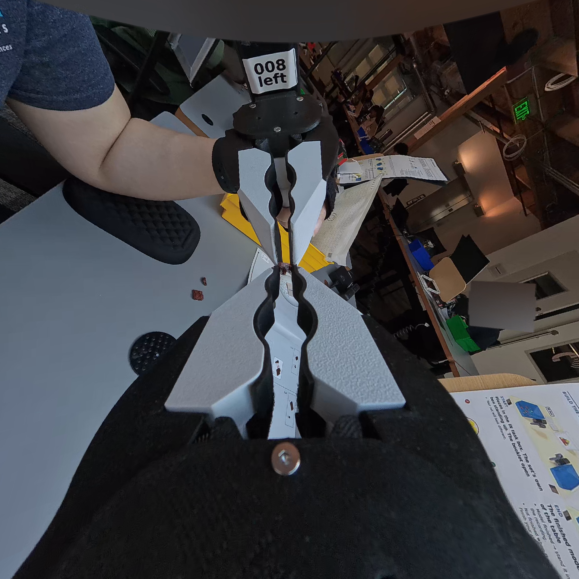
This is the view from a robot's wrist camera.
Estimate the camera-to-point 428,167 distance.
Around 109.9 cm.
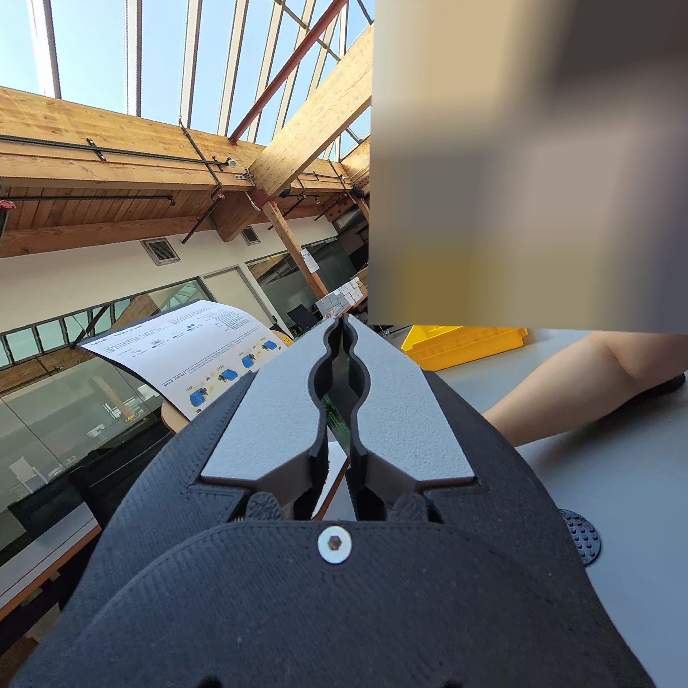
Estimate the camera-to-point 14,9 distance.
Around 244.6 cm.
